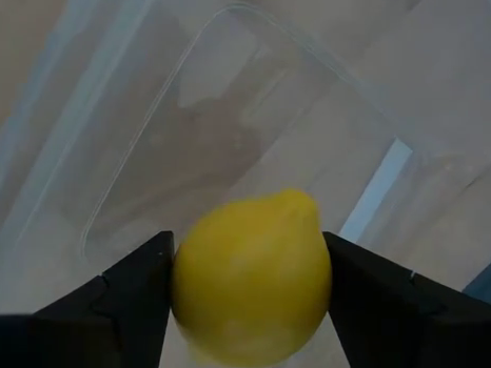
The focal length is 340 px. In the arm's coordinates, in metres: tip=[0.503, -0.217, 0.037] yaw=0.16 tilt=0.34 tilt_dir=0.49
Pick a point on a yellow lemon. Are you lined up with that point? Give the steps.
Yellow lemon: pixel (253, 278)
Going straight down, the gripper lands at: (246, 250)
Gap right in the picture ≈ -0.008 m, ignoring height (the point only appears right of the landing spot because of the viewpoint)
Gap up in the picture ≈ 0.004 m
Picture right, in the arm's axes = (cos(yaw), sin(yaw)) = (cos(0.16), sin(0.16)) = (0.987, 0.159)
Picture up, in the arm's axes = (-sin(yaw), cos(yaw)) = (-0.159, 0.987)
Move = gap right × picture right + gap up × picture up = -0.008 × (0.987, 0.159) + 0.004 × (-0.159, 0.987) = (-0.009, 0.003) m
Goal = tip + move = (0.503, -0.217) + (-0.009, 0.003) = (0.494, -0.214) m
Length of the move = √((-0.009)² + 0.003²) = 0.009 m
Lined up (within 0.02 m)? 0.009 < 0.02, so yes
